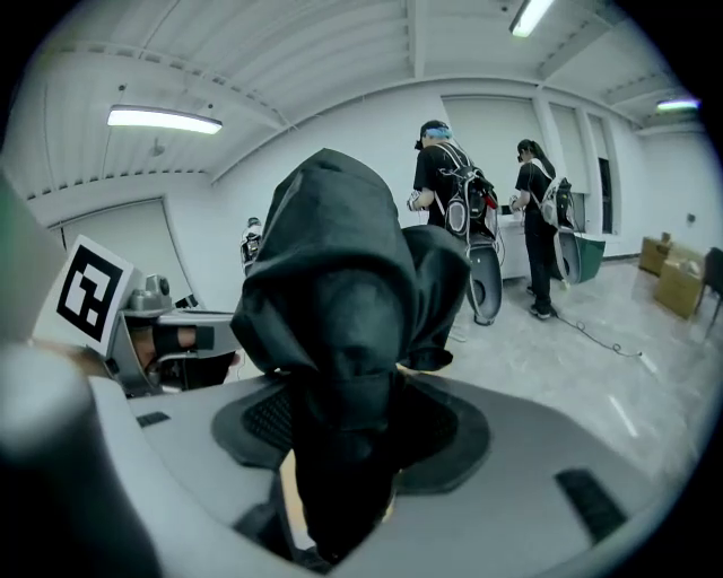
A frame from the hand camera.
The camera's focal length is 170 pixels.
Prompt: What is the depth value of the point at (218, 265)?
Response: 2.56 m

Prompt: distance from the point at (512, 273) to the point at (218, 265)?
Response: 4.32 m

Prompt: What's the camera depth reading for the point at (512, 273)?
Response: 1.50 m

Prompt: From the camera, how far is the point at (228, 168)?
Response: 2.09 m

Prompt: In this picture, how far from the camera is the point at (208, 262)?
Response: 2.39 m

Prompt: The point at (270, 167) — depth?
Response: 2.06 m

Prompt: the camera and the point at (355, 134) more than 3.6 m apart? Reply YES or NO.
Response: NO

